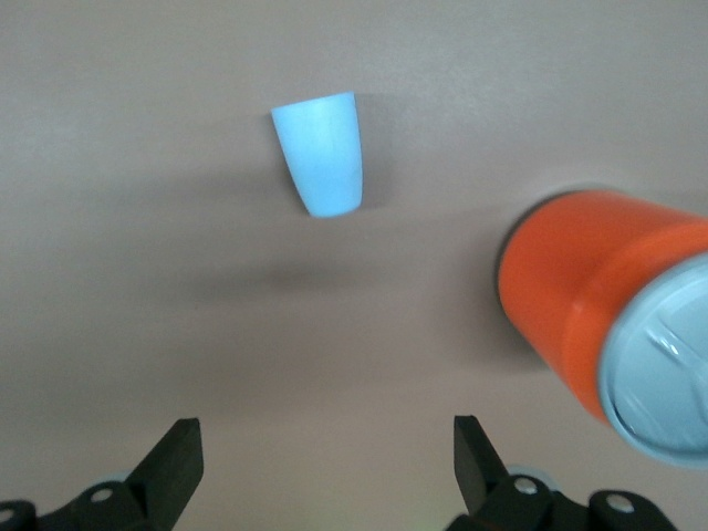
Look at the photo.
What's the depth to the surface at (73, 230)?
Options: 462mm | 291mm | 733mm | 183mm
462mm
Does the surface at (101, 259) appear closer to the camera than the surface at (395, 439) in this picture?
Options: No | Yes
Yes
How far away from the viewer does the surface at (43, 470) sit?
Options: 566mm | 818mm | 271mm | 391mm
566mm
